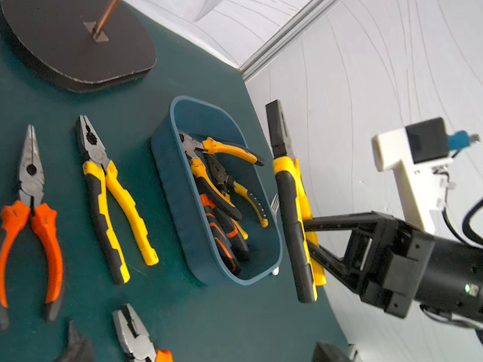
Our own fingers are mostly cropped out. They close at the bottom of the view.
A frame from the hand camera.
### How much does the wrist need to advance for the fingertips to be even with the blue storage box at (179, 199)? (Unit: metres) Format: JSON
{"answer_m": 0.230}

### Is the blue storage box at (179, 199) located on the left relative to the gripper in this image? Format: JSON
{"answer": true}

